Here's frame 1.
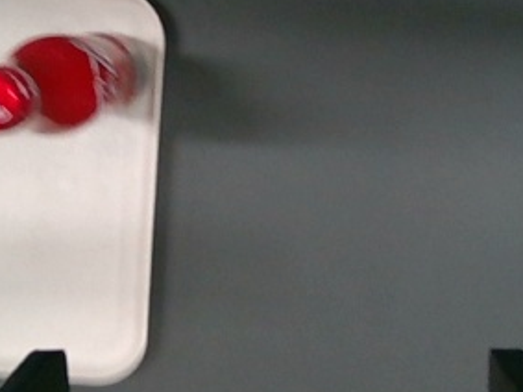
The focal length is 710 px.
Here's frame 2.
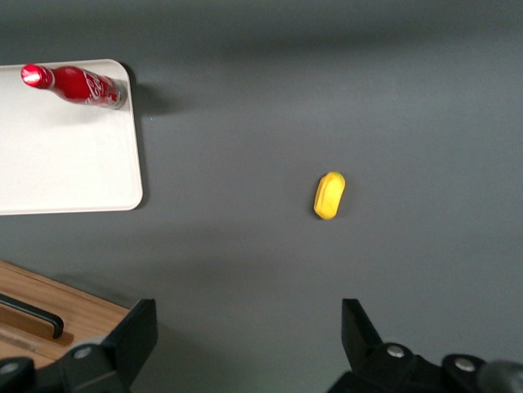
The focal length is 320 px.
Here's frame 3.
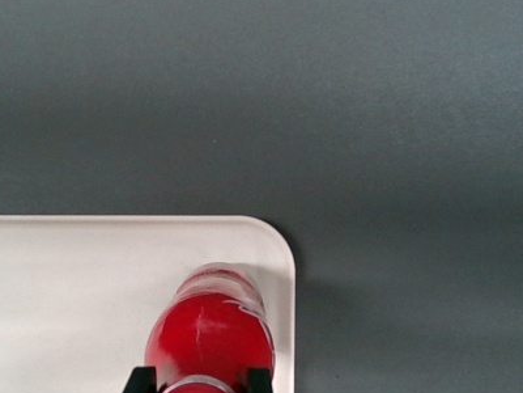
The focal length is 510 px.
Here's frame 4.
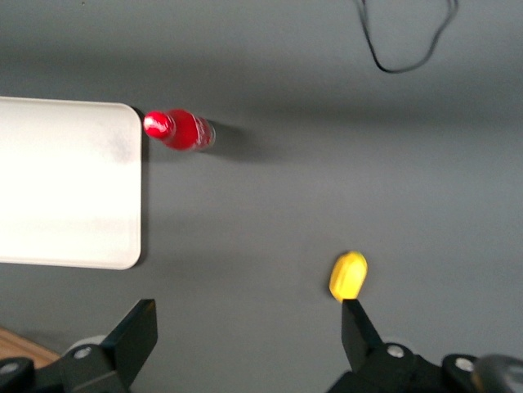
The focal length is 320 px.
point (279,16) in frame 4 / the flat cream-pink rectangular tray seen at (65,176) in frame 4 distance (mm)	424
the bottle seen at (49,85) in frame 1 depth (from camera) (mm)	336
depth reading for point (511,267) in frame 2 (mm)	590
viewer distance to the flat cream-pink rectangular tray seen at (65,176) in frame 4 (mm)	508
